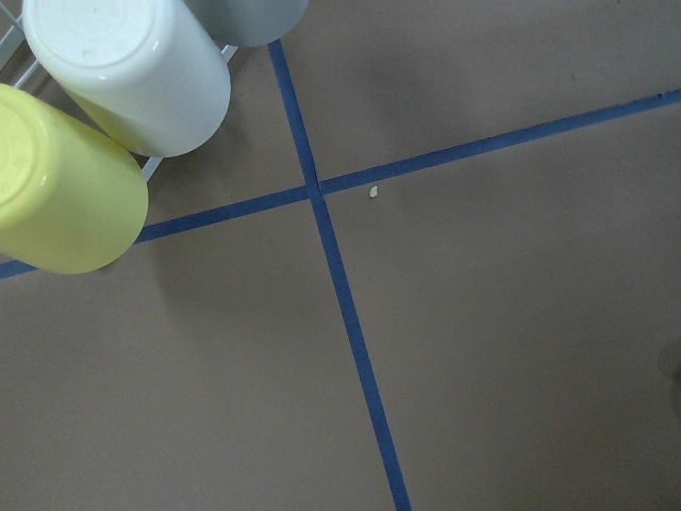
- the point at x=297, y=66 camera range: 349 millimeters
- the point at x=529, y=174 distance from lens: 351 millimeters
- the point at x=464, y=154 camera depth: 350 millimeters
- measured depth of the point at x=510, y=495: 329 millimeters
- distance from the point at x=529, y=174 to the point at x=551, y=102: 56 millimeters
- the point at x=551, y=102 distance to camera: 357 millimeters
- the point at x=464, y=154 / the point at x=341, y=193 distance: 92 millimeters
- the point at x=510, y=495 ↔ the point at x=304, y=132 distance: 282 millimeters
